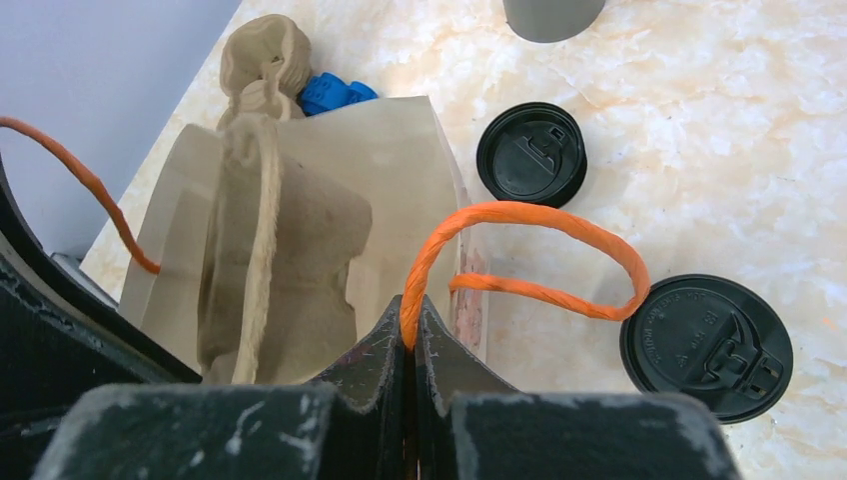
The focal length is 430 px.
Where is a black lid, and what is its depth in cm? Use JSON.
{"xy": [530, 152], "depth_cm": 38.6}
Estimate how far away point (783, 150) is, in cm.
35.8
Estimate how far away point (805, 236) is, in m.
0.336
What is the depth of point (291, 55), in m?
0.485
